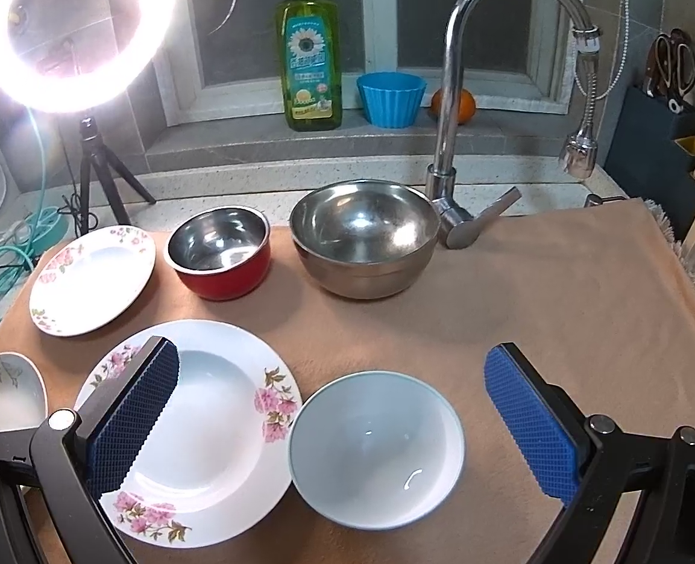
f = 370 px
> What distance is the point at (290, 385) from the camera at in centimetres?
27.6 cm
> Now find how far the tan cloth near (568, 289) is from the point at (605, 191). Use centimetres.
25.5 cm
> Could you estimate how far the white bowl near (377, 449) is from the camera in centimetres?
25.0 cm
> How far back is the point at (605, 191) relative to the red bowl near (220, 253), as seen by the camera in centimetres?
9.2 cm
> Depth to the tan cloth near (568, 289), please. Use centimetres.
35.9 cm
> How far into the scene is the steel bowl near (365, 235), counting from the camera in centimetres?
38.8 cm
